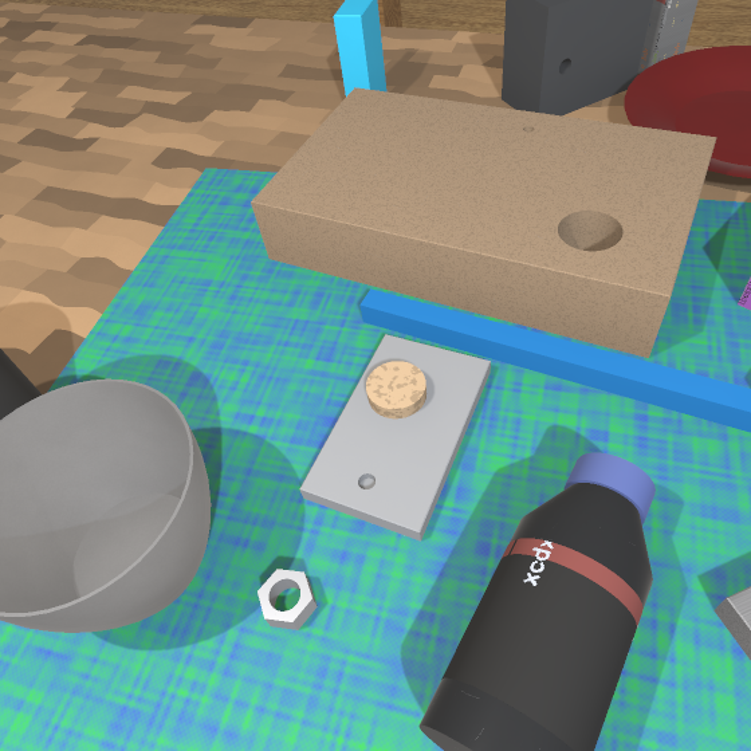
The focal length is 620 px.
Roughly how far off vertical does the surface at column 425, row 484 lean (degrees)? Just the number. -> 90
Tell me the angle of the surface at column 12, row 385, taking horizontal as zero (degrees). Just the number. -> 90
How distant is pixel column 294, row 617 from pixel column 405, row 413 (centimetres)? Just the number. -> 9.9
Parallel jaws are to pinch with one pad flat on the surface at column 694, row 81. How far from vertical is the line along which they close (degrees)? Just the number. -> 25
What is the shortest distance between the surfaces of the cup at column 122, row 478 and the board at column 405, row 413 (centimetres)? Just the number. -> 3.8
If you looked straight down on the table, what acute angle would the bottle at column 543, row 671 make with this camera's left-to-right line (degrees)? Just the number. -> 59
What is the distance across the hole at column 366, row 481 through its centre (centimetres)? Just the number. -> 0.8
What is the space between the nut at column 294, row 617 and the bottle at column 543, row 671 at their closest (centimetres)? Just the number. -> 5.9
